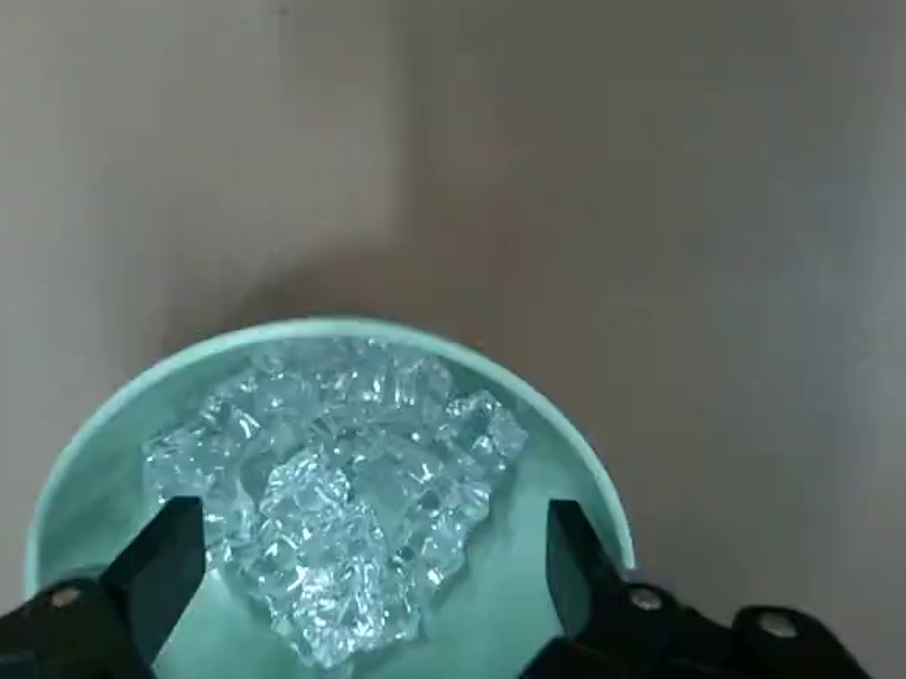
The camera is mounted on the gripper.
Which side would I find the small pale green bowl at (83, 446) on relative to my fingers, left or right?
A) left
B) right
A
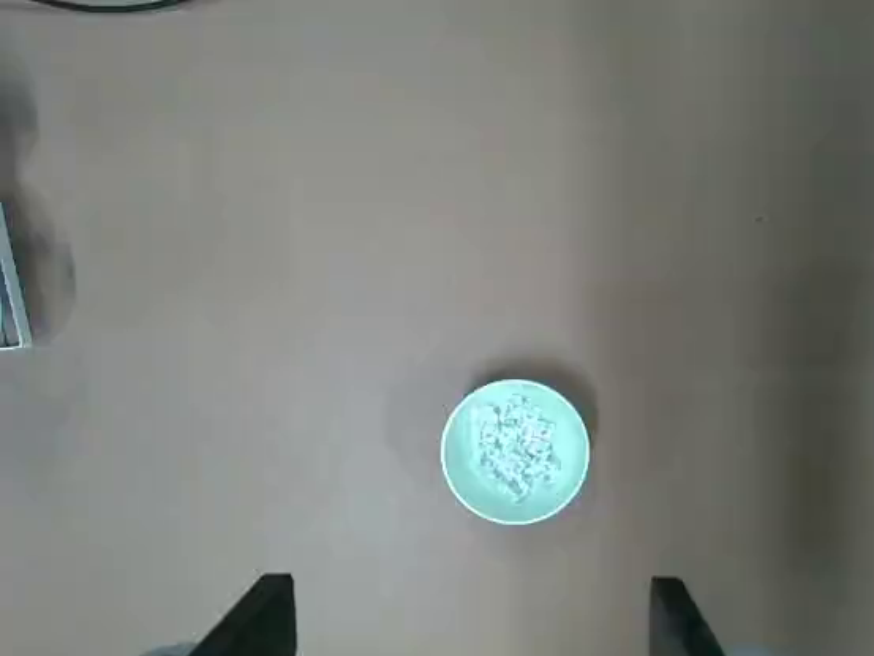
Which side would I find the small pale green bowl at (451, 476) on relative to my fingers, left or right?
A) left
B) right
A
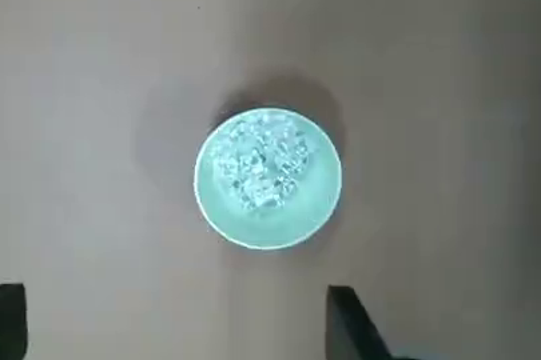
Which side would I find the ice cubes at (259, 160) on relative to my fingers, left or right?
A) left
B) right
B
